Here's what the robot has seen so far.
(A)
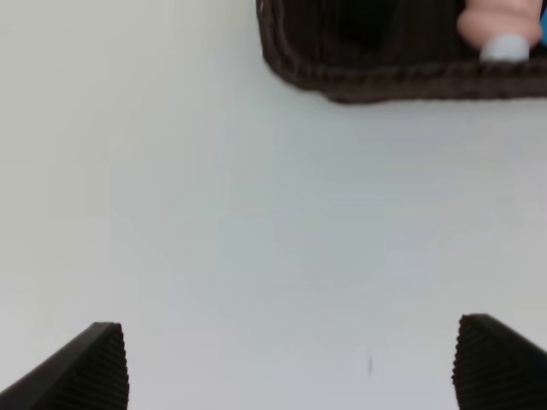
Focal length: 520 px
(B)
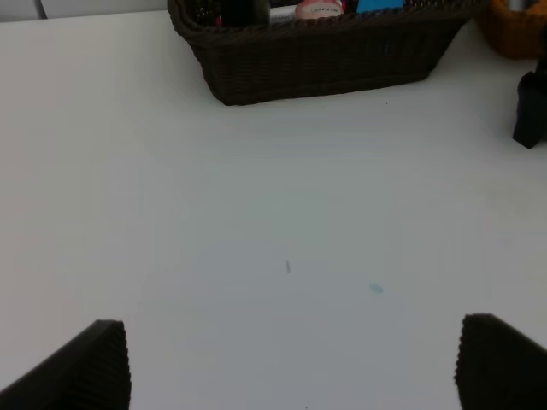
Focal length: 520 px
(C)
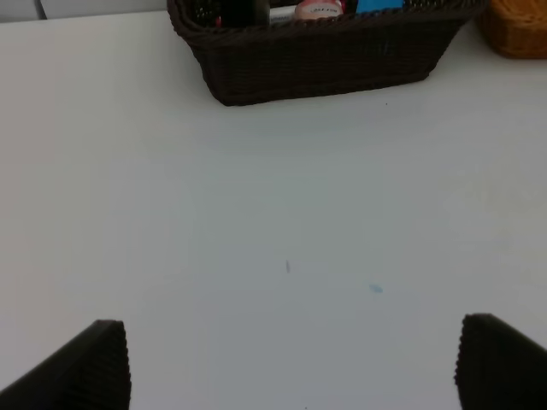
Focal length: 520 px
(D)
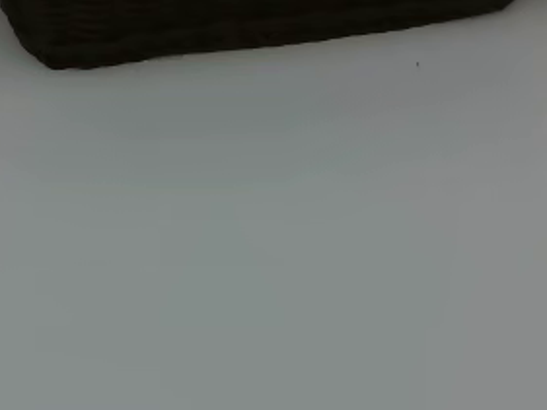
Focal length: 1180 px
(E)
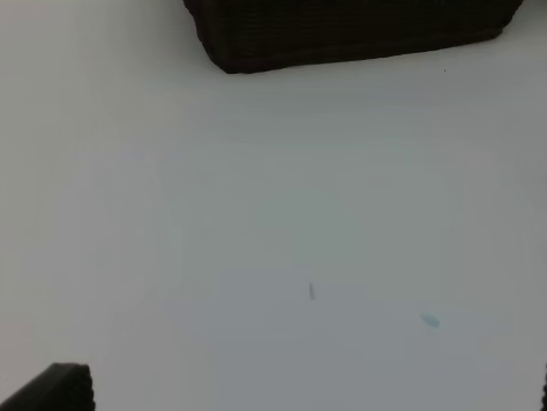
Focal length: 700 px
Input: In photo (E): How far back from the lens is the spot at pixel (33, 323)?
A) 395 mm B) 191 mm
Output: A
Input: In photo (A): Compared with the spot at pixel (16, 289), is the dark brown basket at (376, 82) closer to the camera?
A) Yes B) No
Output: A
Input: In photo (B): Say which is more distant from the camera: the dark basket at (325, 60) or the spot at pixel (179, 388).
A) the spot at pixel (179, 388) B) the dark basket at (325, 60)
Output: B
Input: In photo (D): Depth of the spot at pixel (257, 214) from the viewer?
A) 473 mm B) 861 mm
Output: A
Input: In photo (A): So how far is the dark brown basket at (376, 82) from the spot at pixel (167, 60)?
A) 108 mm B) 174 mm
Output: B
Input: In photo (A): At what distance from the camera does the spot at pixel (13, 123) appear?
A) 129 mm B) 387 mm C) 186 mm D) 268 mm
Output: B
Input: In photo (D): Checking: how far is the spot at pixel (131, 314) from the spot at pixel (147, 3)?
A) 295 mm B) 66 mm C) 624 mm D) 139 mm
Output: D
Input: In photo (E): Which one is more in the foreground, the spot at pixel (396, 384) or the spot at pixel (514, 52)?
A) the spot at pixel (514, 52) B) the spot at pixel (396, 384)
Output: B
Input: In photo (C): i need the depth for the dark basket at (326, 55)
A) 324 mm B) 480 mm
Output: B
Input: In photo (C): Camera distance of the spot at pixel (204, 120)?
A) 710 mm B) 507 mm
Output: B
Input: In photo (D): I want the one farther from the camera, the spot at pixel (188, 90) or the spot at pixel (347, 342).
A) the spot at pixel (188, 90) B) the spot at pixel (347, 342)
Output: A
